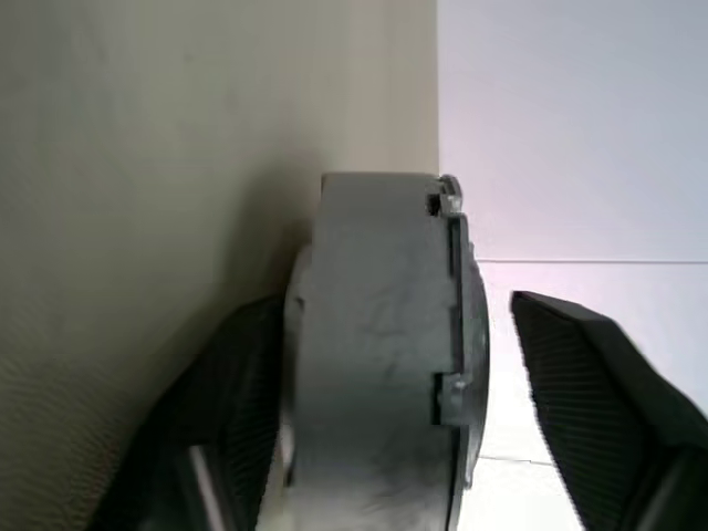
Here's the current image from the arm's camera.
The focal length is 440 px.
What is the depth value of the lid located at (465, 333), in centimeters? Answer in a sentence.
The lid located at (465, 333) appears at a camera distance of 7.8 centimetres.
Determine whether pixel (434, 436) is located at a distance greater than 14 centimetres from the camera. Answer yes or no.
no
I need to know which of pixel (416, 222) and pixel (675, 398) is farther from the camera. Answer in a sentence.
Measured from the camera, the farther of pixel (416, 222) and pixel (675, 398) is pixel (416, 222).
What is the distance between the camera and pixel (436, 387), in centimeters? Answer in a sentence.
The camera's distance to pixel (436, 387) comes out to 7.5 centimetres.
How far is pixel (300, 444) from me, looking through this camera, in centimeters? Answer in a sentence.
The camera depth at pixel (300, 444) is 7.5 centimetres.
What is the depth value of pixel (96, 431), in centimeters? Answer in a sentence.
Pixel (96, 431) sits 6.5 centimetres from the camera.
